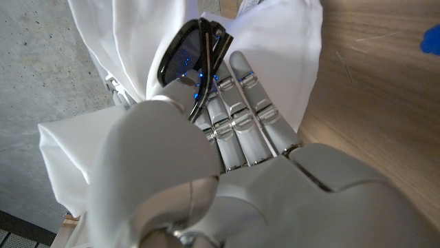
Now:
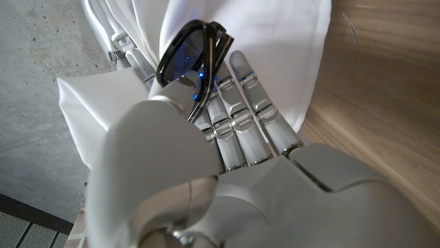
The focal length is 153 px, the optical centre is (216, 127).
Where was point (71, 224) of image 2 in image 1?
[54, 234]
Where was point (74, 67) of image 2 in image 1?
[66, 73]
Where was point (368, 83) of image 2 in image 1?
[360, 122]
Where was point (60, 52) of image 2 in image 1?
[52, 58]
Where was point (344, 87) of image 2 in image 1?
[337, 121]
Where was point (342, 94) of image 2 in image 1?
[335, 127]
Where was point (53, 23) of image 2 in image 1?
[46, 29]
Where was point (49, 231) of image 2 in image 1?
[29, 242]
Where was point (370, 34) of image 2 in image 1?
[363, 76]
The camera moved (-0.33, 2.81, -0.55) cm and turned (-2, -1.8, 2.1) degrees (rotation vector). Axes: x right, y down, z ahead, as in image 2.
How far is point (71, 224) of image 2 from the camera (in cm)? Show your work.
Match in image 1: (54, 234)
Lens distortion: small, but non-square pixels can throw off triangulation
Estimated depth ≈ 121.2 cm
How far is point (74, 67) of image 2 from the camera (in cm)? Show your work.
Match in image 1: (66, 73)
Lens distortion: small
Corrected for the turn = (66, 73) rotated by (2, 1.8, -2.1) degrees = (72, 74)
Shift in y = 74 − 67 = 7 px, too small to triangulate
Estimated depth ≈ 62.8 cm
